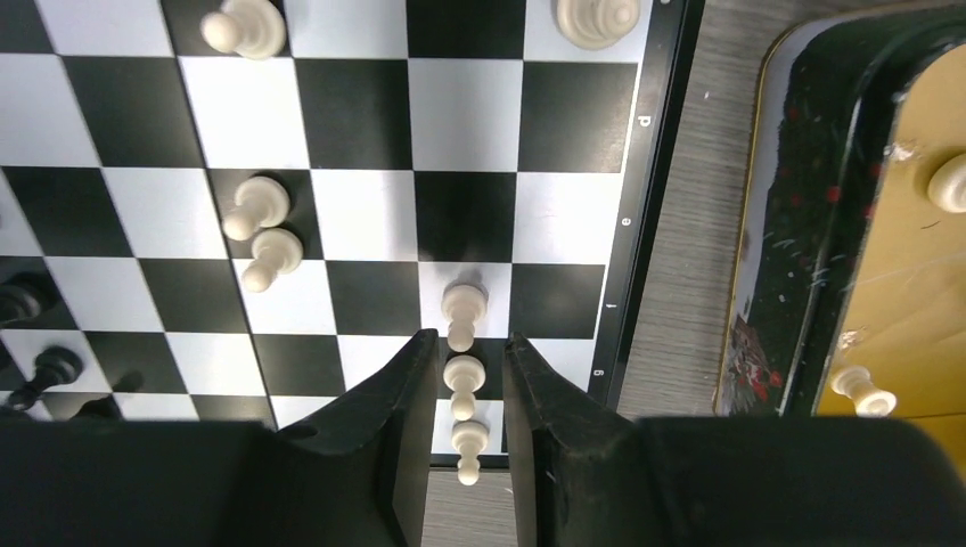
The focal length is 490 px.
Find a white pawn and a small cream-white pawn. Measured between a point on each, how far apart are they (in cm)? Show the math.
White pawn: pixel (263, 204), depth ≈ 14.7 cm
Small cream-white pawn: pixel (464, 299), depth ≈ 16.8 cm
Offset across the image ≈ 6.6 cm
Depth offset = 16.8 - 14.7 = 2.1 cm
Straight-line distance = √(offset across the image² + depth offset²) = √(6.6² + 2.1²) = 6.9 cm
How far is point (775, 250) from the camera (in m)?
0.156
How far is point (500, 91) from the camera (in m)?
0.138
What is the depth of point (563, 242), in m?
0.162
